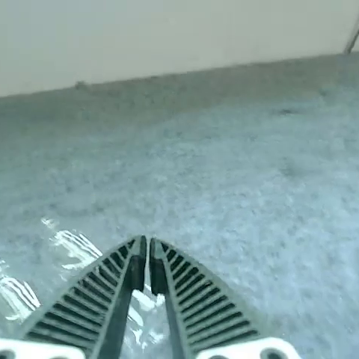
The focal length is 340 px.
> Which has the lower depth value, the spot at [316, 267] or the spot at [25, 125]?
spot at [316, 267]
> Which has the lower depth value, the spot at [2, 129] or the spot at [109, 215]?
spot at [109, 215]
> Need depth of the spot at [209, 206] from the camera. Answer in m.
0.270
> How far does the spot at [30, 182] lie from the point of view of this shot in m?
0.293
> Tell me the distance between the spot at [316, 267] and the spot at [209, 206]. Answer in m.
0.088
